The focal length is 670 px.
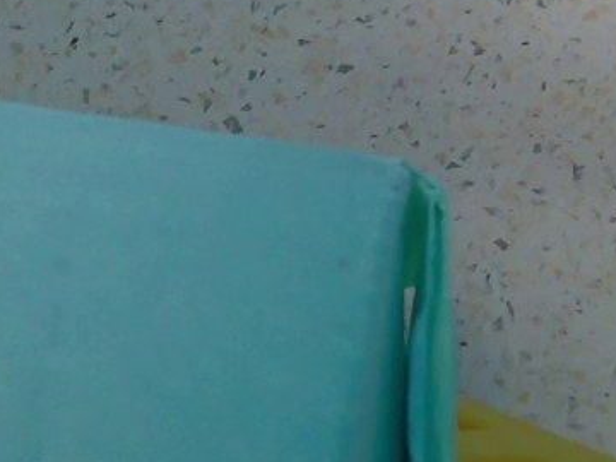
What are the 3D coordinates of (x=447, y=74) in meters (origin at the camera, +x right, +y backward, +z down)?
(0.032, -0.147, -0.035)

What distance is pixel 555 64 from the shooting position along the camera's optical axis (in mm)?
144

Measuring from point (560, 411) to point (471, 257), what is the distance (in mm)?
35

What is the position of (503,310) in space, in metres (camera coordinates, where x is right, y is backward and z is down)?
(0.041, -0.138, 0.016)

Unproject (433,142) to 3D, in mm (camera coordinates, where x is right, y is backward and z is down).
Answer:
(28, -145, -19)

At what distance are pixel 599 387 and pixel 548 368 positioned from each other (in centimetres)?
1.1

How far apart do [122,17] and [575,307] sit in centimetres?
12.2

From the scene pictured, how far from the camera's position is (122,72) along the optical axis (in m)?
0.158

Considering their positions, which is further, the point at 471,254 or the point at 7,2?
the point at 7,2

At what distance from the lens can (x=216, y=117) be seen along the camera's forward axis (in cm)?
15.3

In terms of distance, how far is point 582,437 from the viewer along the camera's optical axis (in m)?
0.132

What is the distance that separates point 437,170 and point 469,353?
0.039 metres

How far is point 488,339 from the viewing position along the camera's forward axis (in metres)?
0.137

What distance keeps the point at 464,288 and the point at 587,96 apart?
0.051 m

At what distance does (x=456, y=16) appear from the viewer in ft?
0.490

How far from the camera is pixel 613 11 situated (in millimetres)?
144

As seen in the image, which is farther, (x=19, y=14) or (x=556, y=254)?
(x=19, y=14)

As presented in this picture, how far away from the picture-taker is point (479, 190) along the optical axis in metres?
0.142

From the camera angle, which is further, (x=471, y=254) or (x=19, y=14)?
(x=19, y=14)

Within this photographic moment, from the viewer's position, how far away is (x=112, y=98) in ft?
0.517

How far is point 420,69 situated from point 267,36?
3.6 cm
